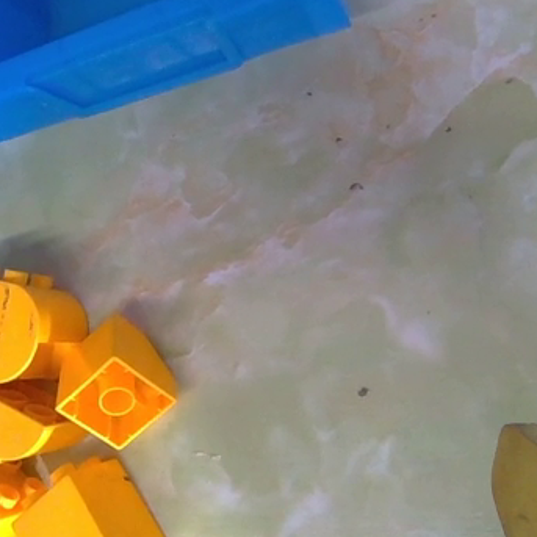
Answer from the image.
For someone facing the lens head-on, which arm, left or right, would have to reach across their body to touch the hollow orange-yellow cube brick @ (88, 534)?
left
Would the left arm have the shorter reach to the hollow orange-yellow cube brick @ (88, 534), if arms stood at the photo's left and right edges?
yes
